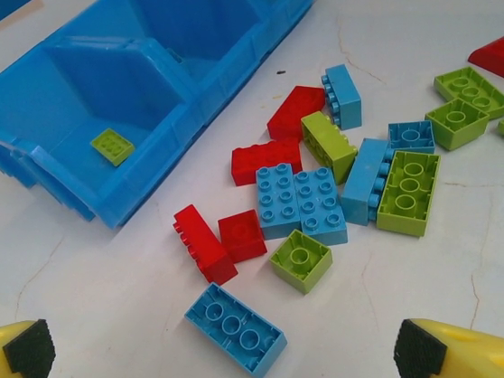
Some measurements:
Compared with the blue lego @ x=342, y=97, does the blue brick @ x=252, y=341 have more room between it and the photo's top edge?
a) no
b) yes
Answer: b)
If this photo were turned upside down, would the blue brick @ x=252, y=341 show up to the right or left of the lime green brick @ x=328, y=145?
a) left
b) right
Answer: b)
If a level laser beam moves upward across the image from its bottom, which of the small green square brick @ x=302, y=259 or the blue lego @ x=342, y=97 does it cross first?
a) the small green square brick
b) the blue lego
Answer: a)
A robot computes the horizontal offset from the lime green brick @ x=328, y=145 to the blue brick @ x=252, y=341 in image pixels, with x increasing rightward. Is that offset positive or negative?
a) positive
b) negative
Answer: b)
